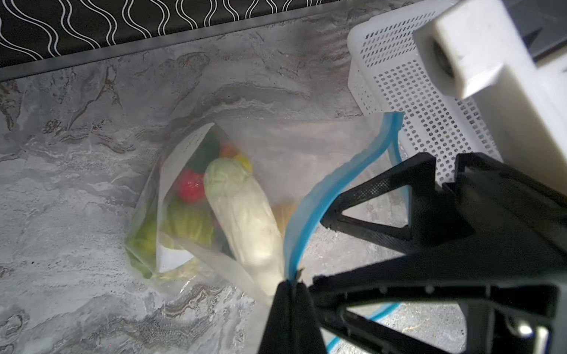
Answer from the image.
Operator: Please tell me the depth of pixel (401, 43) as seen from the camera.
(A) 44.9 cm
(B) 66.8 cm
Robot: A
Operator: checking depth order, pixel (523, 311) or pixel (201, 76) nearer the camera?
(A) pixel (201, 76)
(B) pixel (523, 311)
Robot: B
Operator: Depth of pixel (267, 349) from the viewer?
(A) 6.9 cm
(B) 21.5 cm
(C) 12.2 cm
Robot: A
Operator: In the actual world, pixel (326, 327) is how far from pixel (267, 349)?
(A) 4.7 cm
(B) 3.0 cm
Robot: A
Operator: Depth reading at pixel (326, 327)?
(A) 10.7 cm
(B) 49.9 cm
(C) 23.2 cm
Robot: A
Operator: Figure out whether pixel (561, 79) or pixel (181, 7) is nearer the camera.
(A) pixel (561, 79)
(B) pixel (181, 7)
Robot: A
